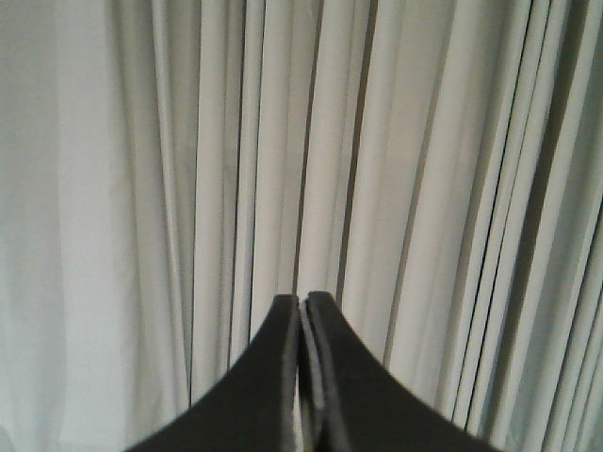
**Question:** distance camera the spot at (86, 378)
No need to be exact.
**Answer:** It's 1.01 m away.

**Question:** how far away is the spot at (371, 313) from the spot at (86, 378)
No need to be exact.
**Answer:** I'd say 0.65 m.

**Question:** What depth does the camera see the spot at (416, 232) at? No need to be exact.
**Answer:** I'd say 1.04 m.

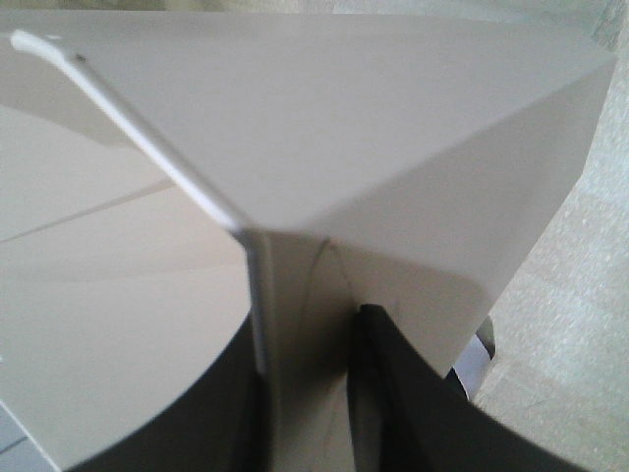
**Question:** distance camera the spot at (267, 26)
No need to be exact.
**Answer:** It's 0.18 m away.

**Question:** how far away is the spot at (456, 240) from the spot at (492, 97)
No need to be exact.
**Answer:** I'd say 0.05 m.

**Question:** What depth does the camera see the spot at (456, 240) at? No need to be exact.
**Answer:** I'd say 0.16 m.

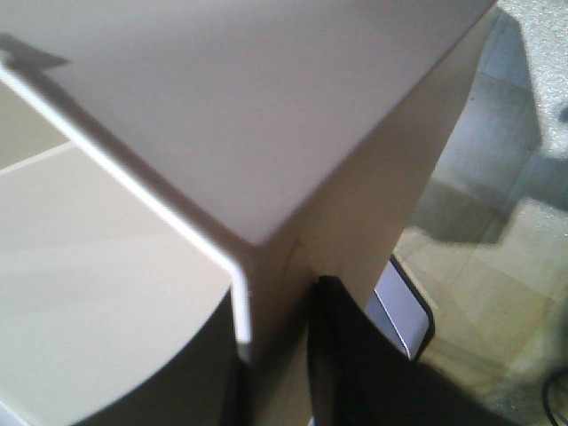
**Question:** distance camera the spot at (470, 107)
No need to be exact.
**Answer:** It's 0.68 m away.

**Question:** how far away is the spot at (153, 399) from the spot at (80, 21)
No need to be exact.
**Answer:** I'd say 0.10 m.

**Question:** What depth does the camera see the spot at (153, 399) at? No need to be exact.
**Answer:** I'd say 0.06 m.

